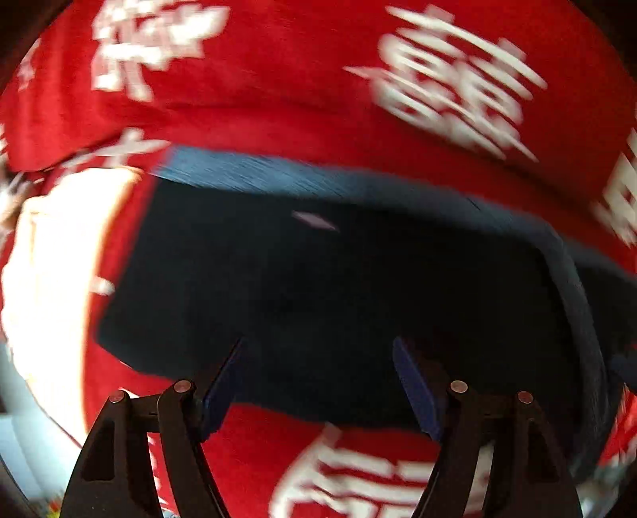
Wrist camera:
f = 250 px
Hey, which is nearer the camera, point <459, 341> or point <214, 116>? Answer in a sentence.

In the depth comparison of point <459, 341> and point <214, 116>, the closer one is point <459, 341>.

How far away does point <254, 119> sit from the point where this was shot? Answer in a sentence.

The z-distance from the camera to point <254, 119> is 25.1 centimeters.

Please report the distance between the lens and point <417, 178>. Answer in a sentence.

Point <417, 178> sits 23.4 centimeters from the camera.

